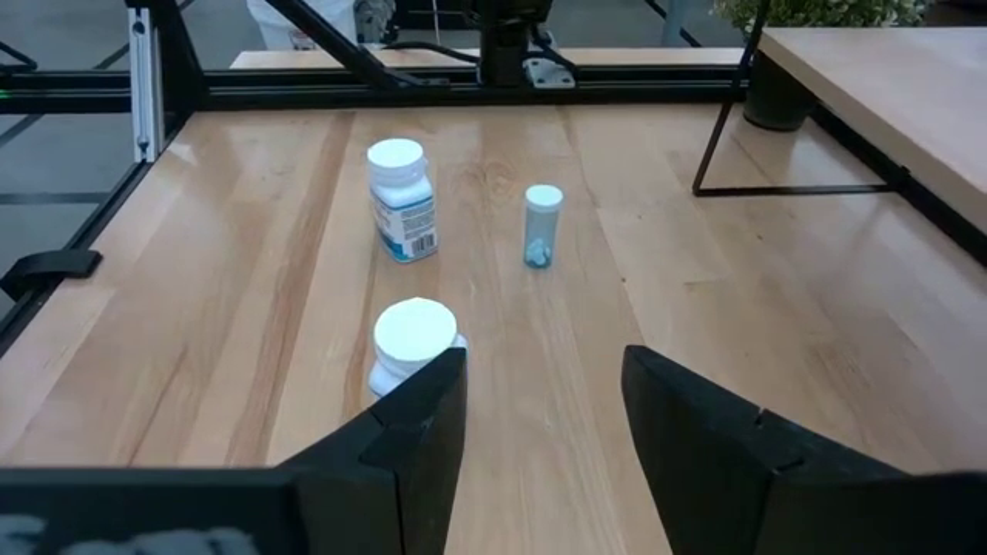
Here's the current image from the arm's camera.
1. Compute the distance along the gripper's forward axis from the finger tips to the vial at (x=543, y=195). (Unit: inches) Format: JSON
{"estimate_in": 10.3}
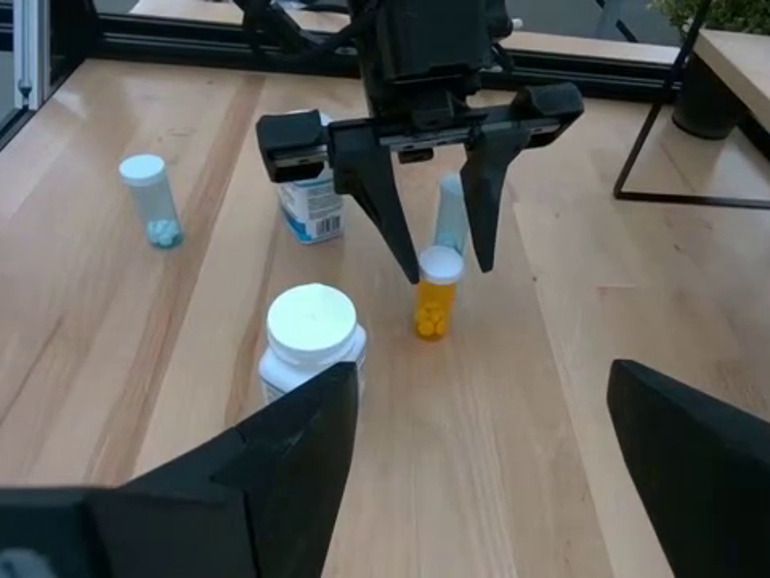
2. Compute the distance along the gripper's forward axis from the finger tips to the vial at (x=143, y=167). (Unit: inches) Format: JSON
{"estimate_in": 9.3}
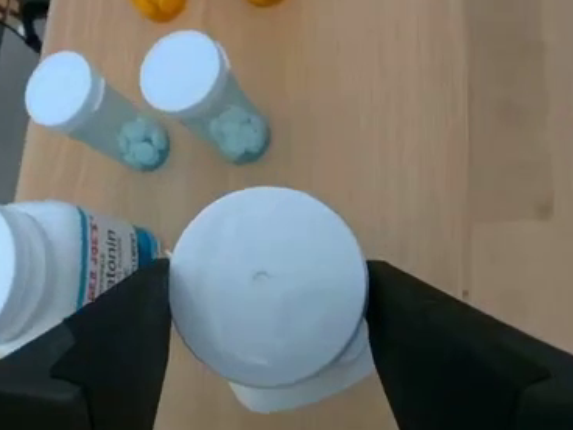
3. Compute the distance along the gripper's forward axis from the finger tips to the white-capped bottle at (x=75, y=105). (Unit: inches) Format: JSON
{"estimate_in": 2.5}
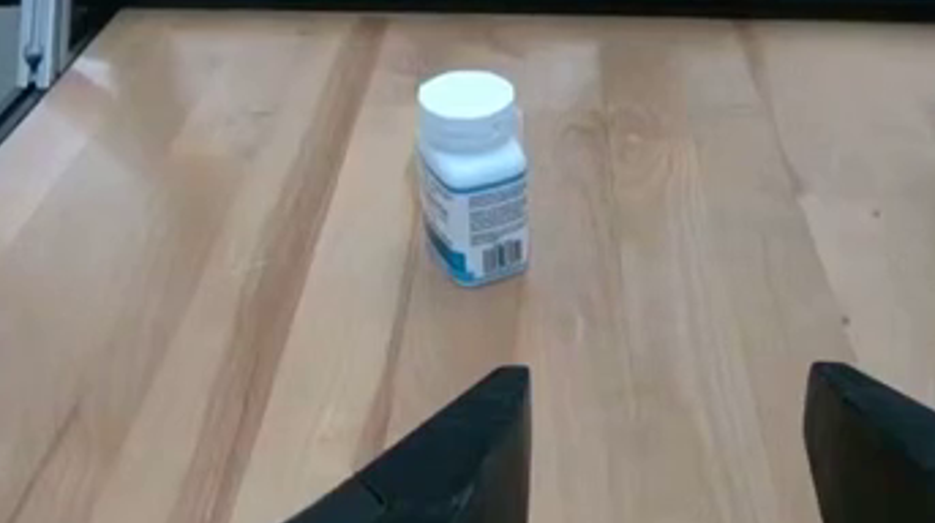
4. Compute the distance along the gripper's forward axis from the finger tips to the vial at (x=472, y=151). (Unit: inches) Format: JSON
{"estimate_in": 10.1}
